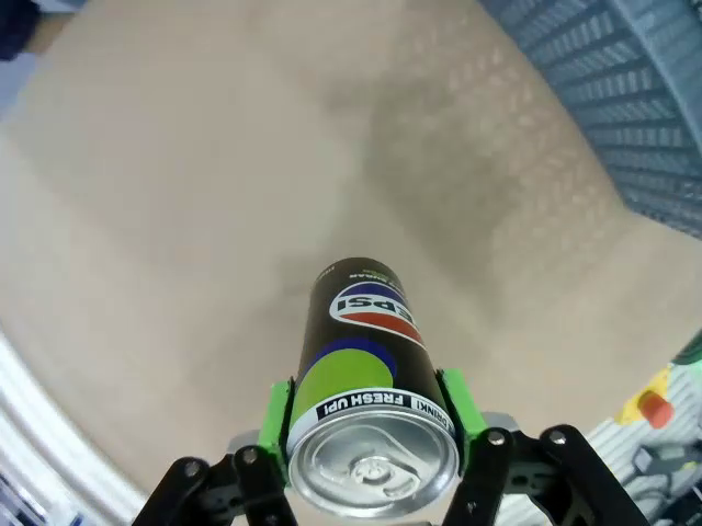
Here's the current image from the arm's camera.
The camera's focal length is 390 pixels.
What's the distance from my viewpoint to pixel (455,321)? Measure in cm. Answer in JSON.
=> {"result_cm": 28.9}
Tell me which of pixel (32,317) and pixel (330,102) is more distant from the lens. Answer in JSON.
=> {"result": "pixel (32,317)"}
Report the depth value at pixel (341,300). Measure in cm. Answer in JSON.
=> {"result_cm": 16.4}
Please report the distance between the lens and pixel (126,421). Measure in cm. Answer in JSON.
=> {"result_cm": 31.8}
